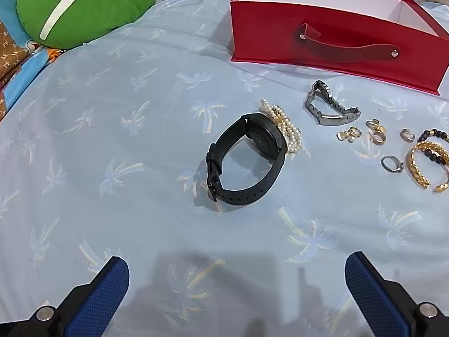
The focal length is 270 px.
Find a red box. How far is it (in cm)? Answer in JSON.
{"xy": [326, 22], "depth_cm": 27.8}
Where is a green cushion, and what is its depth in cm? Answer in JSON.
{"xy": [99, 5], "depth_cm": 46.5}
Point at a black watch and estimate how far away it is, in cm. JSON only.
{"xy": [257, 127], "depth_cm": 22.3}
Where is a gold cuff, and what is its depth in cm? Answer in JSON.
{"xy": [436, 148], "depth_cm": 22.9}
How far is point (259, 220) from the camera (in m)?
0.210
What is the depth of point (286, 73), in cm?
32.8
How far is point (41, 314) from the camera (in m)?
0.060
